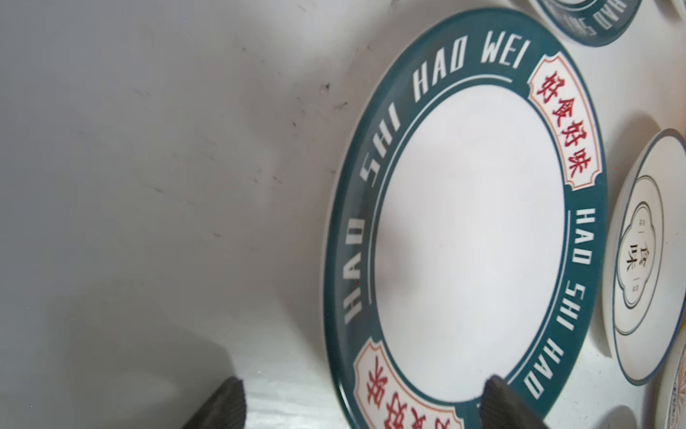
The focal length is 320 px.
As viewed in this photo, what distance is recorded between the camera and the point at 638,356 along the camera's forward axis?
249mm

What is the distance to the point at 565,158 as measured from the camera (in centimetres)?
17.0

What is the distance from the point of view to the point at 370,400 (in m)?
0.110

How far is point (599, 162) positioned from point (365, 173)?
15.5 cm

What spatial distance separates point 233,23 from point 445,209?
0.098m

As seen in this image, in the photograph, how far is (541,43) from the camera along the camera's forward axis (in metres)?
0.135

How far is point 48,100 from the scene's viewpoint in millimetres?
72

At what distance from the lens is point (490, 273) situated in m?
0.156

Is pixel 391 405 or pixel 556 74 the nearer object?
pixel 391 405

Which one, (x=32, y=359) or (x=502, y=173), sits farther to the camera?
(x=502, y=173)

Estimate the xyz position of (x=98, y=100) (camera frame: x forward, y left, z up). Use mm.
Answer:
(76, 55, 24)

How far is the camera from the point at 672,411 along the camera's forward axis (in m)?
0.332

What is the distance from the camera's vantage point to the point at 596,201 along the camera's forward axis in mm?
178

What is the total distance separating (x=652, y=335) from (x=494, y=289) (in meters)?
0.229

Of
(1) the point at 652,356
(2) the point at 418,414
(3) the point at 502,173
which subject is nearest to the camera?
(2) the point at 418,414

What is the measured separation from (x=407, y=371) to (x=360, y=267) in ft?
0.174

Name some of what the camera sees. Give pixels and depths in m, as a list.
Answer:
- dark lettered-rim plate (466, 234): 0.143 m

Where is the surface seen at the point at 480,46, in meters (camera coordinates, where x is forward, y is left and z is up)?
(0.120, -0.053, 0.060)
